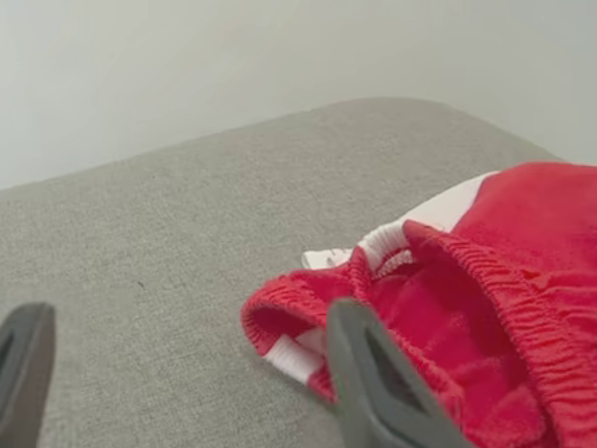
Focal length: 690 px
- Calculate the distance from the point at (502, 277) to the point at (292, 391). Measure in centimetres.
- In the real scene, the point at (502, 277) and the point at (292, 391) are separated by 7.6 centimetres, point to point.
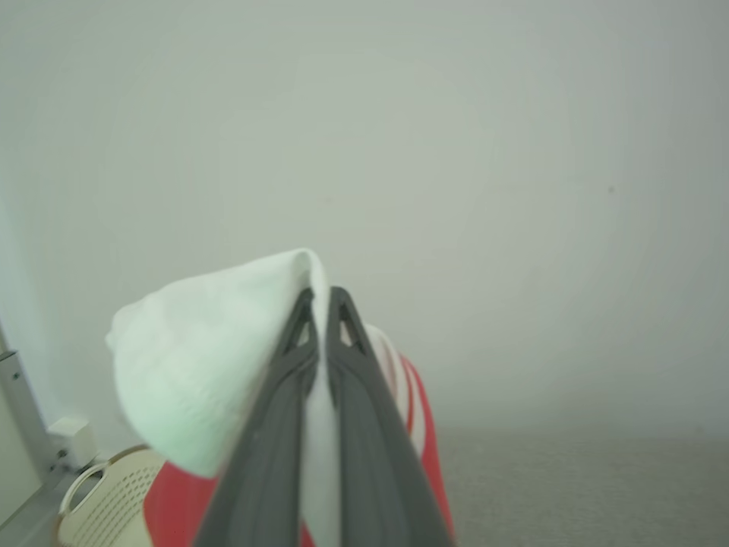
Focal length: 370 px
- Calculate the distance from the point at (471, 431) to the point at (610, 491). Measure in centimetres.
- In the real scene, the point at (471, 431) and the point at (610, 491) are separated by 22.8 centimetres, point to point.
